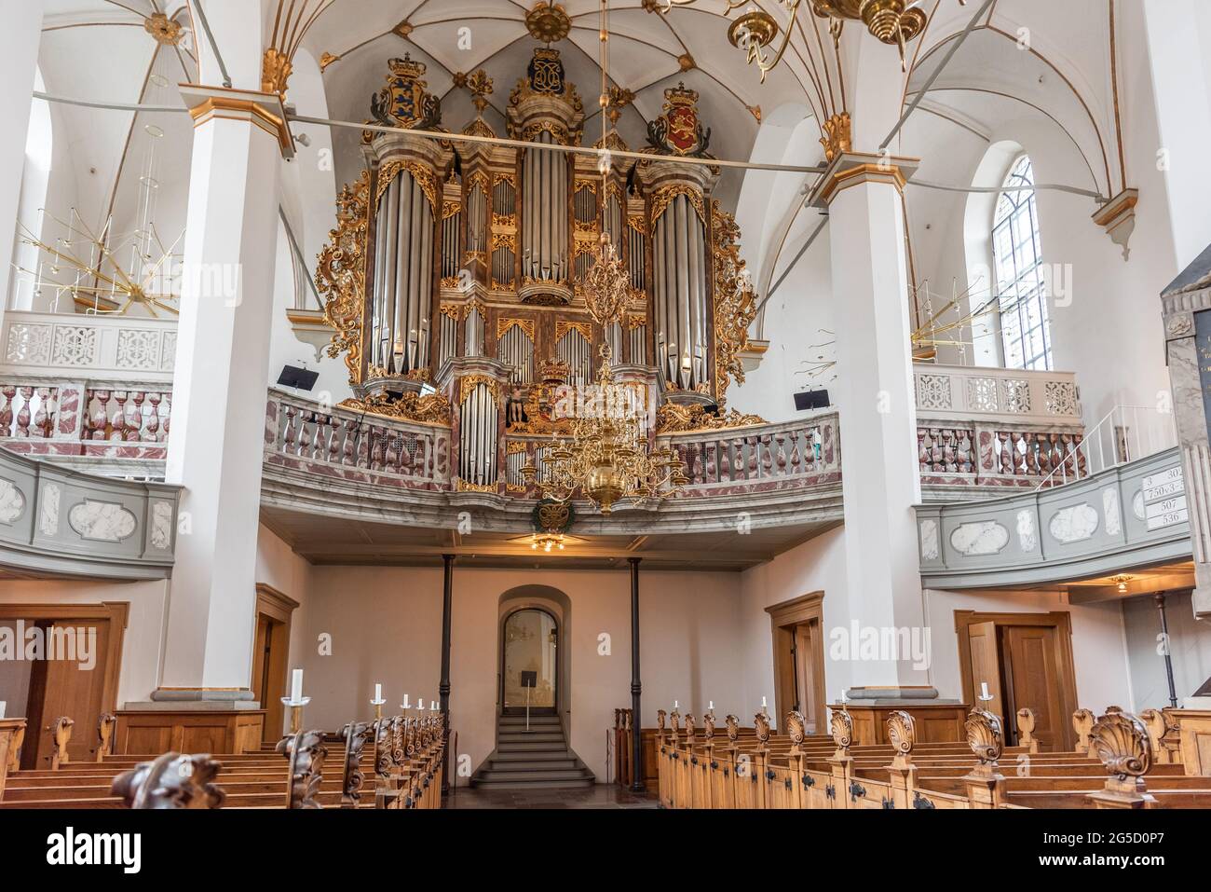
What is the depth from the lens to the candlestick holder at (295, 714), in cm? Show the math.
Opposite edges: (291, 697), (291, 734)
True size across the line of sight ~ 16.3 cm
Size in the image = 734 - 697 = 37 px
Focal length ~ 990 px
Distance from the camera = focal length * true size / size in the image = 990 * 16.3 / 37 = 436.1 cm
